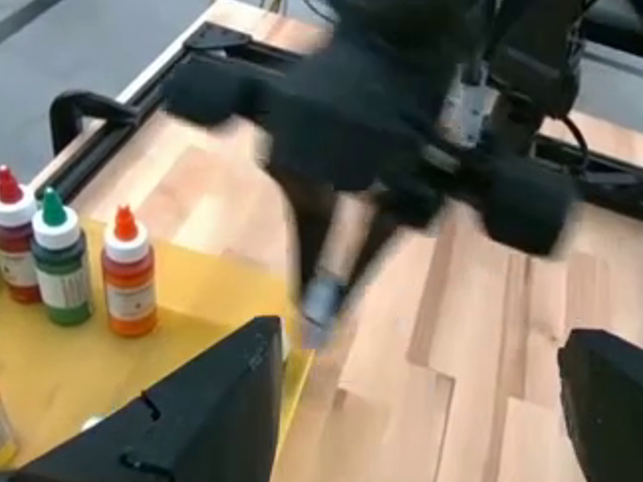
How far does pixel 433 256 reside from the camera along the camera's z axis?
59.7 cm

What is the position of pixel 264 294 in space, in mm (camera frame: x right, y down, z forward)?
(-46, 44, 537)

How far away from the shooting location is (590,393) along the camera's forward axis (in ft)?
0.299

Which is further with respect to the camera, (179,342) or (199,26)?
(199,26)

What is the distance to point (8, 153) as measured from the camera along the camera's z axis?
1.822 metres

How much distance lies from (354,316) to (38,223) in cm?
24.8

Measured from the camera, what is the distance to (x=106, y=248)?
0.428 m

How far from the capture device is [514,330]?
0.552m

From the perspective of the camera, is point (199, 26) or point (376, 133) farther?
point (199, 26)

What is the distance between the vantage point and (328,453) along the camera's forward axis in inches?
17.79

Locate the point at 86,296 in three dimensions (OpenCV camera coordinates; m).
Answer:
(-0.169, 0.040, 0.479)

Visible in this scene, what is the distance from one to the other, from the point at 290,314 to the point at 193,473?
47.0 cm

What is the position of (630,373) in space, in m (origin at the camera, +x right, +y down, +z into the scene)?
(0.041, 0.017, 0.081)

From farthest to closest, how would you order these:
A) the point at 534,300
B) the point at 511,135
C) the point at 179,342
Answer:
the point at 511,135, the point at 534,300, the point at 179,342

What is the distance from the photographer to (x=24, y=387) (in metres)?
0.454

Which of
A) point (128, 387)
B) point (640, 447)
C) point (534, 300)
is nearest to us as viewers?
point (640, 447)

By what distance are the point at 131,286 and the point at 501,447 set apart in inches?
11.48

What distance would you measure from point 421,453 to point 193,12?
7.636ft

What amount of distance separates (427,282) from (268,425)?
0.492 m

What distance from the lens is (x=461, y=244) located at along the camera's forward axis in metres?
0.615

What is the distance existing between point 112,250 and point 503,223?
0.881 feet

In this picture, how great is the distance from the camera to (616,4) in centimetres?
91.5

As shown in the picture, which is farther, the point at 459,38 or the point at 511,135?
the point at 511,135
